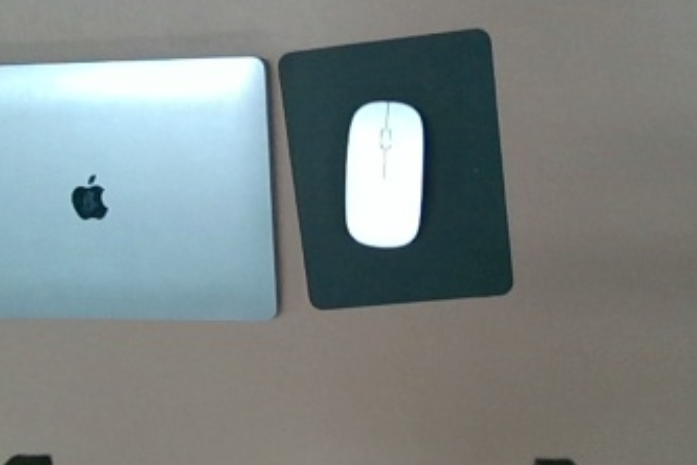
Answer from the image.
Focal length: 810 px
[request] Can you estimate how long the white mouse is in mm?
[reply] 113 millimetres.
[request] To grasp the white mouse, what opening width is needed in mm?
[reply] 58 millimetres.
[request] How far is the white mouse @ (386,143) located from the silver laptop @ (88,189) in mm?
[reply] 246 millimetres.
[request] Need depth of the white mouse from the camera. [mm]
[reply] 618 millimetres.
